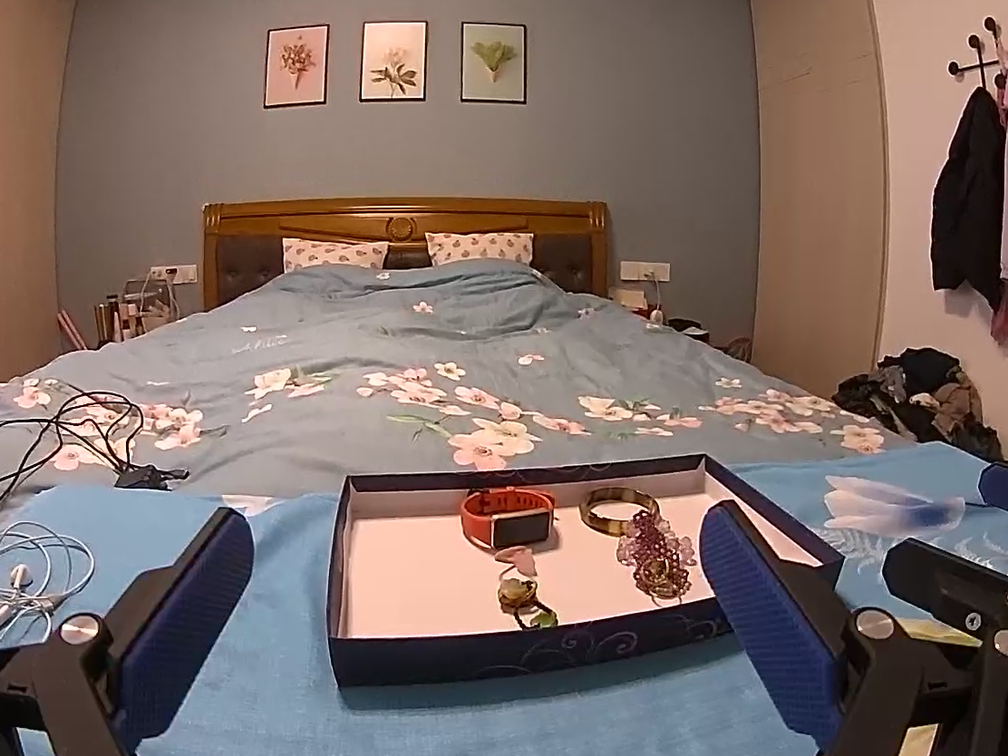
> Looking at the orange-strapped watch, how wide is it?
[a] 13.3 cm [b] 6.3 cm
b
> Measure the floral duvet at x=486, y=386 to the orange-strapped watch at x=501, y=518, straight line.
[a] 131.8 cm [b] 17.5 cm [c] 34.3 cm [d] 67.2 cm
d
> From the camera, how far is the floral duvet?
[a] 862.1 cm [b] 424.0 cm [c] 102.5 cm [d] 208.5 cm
c
